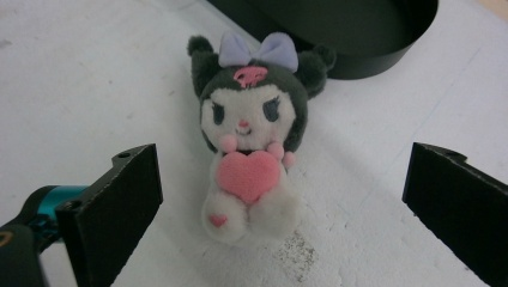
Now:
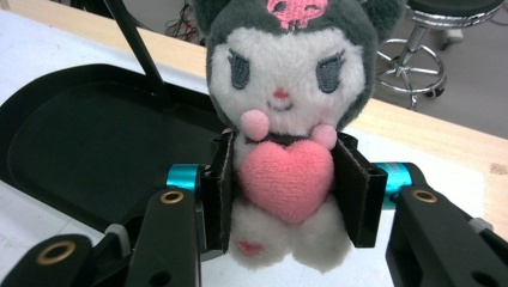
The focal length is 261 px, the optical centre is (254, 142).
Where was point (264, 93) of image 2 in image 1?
moved
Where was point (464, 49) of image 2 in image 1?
out of view
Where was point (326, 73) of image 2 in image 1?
moved
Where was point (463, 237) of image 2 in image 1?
on the gripper
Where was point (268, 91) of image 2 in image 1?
moved
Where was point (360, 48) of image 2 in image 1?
moved
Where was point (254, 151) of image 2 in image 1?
moved
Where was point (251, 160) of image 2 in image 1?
moved
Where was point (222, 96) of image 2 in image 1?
moved
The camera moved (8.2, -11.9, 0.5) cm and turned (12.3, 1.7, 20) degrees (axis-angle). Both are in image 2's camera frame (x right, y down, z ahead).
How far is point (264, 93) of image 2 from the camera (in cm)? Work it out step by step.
Match in image 1: it moved, so can't triangulate
Estimated depth: about 8.5 cm
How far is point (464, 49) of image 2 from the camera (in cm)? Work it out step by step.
Match in image 1: out of view, so can't triangulate
Estimated depth: about 133.0 cm
